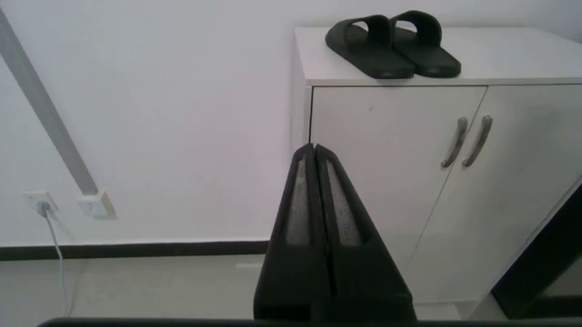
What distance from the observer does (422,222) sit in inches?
22.47

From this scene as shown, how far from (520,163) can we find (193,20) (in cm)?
65.7

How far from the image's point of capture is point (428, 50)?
1.412 ft

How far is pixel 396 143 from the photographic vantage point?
445mm

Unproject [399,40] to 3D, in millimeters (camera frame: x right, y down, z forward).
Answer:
(179, -201, 464)

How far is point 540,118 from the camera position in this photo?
0.441 m

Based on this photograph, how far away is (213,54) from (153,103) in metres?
0.184

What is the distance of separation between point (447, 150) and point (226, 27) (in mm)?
474

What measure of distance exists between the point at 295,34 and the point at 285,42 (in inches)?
2.84

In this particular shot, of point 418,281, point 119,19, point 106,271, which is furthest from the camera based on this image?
point 106,271

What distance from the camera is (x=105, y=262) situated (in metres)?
0.968

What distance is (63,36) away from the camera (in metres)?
0.580

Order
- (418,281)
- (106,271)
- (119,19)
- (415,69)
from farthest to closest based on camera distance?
1. (106,271)
2. (418,281)
3. (119,19)
4. (415,69)

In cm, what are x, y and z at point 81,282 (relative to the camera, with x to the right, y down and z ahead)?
(-65.2, 36.6, 92.1)

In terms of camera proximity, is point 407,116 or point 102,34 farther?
point 102,34

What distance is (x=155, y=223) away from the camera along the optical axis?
90.8 cm

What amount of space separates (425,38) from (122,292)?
1041 millimetres

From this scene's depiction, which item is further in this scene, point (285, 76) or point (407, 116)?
point (285, 76)

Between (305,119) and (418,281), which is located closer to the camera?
(305,119)

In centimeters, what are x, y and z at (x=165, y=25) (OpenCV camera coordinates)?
(-24.2, -28.1, 58.2)

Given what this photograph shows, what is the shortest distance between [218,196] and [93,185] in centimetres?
33.7

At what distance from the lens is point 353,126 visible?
0.418m

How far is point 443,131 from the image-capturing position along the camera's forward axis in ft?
1.441
